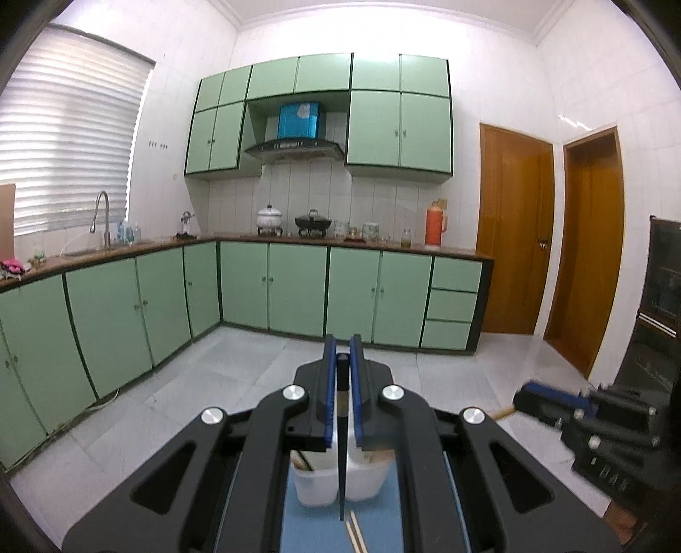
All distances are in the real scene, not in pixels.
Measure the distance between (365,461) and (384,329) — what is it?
5.250 ft

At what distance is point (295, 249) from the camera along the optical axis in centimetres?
186.6

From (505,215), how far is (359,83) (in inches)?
67.94

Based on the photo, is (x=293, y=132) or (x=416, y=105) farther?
(x=293, y=132)

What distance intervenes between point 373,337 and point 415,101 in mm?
1830

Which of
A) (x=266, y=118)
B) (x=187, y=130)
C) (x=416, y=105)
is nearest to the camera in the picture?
(x=416, y=105)

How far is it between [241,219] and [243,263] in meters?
0.74

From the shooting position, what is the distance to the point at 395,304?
5.994 feet

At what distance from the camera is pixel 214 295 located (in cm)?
198.7

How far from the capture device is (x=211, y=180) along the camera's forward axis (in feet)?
7.69

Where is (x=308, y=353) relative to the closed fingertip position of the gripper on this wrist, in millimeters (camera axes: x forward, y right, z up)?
(1683, -240, -499)

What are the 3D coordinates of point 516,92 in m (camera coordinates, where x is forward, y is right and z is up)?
(1.723, 1.809, 1.943)

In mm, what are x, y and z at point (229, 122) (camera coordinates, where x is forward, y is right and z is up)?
(1832, -987, 1364)

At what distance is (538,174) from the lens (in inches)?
74.20

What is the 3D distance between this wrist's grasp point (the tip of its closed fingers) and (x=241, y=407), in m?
1.32

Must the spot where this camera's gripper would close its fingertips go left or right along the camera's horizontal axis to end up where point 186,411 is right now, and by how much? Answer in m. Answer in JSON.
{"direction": "left", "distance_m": 0.795}

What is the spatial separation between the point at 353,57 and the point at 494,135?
4.795ft

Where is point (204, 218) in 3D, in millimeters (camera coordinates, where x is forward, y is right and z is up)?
(2434, -1451, 643)

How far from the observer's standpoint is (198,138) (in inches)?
75.02

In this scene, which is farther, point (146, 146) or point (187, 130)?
point (187, 130)

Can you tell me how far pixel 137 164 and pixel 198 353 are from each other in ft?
5.05

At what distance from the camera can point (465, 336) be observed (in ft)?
5.87

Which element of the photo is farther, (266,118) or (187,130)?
(266,118)

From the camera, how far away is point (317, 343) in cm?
197.8

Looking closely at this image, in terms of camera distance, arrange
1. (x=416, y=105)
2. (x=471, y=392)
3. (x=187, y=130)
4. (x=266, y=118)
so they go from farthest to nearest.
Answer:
(x=266, y=118) > (x=187, y=130) > (x=416, y=105) > (x=471, y=392)

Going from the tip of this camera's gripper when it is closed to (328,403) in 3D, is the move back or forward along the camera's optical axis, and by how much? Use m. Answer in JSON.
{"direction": "back", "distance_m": 0.054}

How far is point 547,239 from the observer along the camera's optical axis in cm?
200.6
